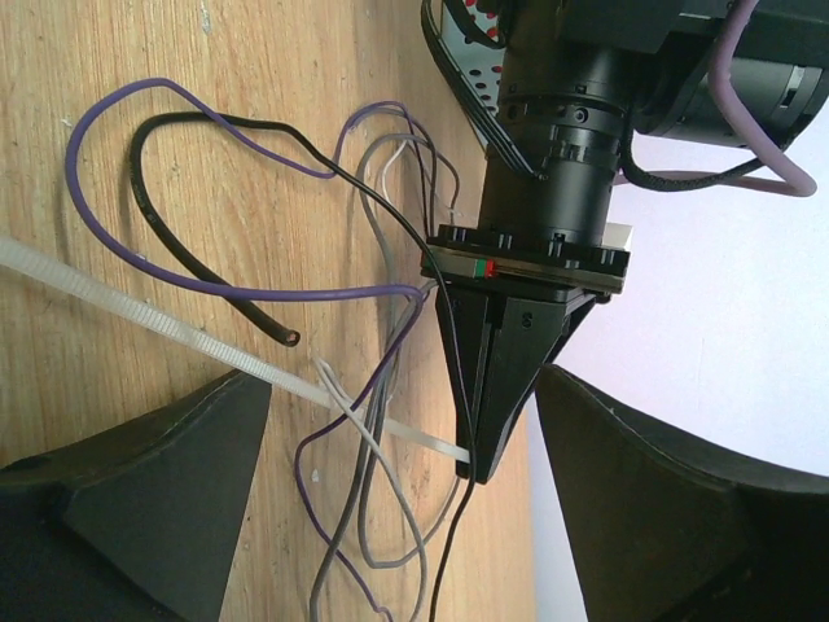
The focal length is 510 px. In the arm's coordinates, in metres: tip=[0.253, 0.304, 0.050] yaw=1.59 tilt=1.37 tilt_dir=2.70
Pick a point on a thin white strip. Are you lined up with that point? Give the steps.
Thin white strip: pixel (21, 258)
Going straight down, the gripper lands at: (267, 380)
Gap right in the picture ≈ -0.080 m
Gap up in the picture ≈ 0.019 m
Picture right, in the arm's axes = (cos(yaw), sin(yaw)) = (cos(1.59), sin(1.59)) = (-0.019, 1.000)
Picture up, in the arm's axes = (-sin(yaw), cos(yaw)) = (-1.000, -0.019)
Move = gap right · picture right + gap up · picture up = -0.080 · (-0.019, 1.000) + 0.019 · (-1.000, -0.019) = (-0.017, -0.080) m
Target = tip + move = (0.253, 0.304) + (-0.017, -0.080) = (0.236, 0.224) m
Length of the move = √((-0.017)² + (-0.080)²) = 0.082 m
Lined up (within 0.02 m)? 0.082 ≥ 0.02, so no
